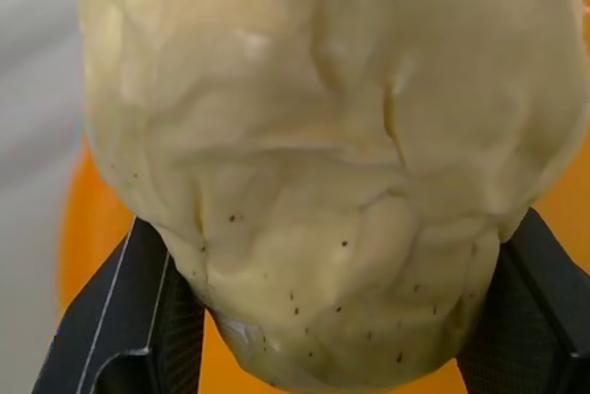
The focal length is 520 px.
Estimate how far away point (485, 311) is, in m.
0.069
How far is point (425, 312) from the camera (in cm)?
6.2
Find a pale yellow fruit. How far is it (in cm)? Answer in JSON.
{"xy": [339, 70], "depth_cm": 5.4}
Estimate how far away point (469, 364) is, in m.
0.072
